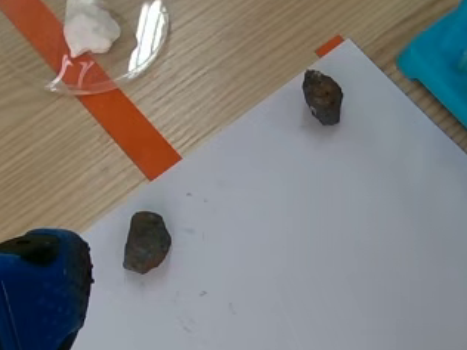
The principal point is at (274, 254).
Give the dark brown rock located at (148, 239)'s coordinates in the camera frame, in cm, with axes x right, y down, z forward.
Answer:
(-5.5, -0.6, 25.4)
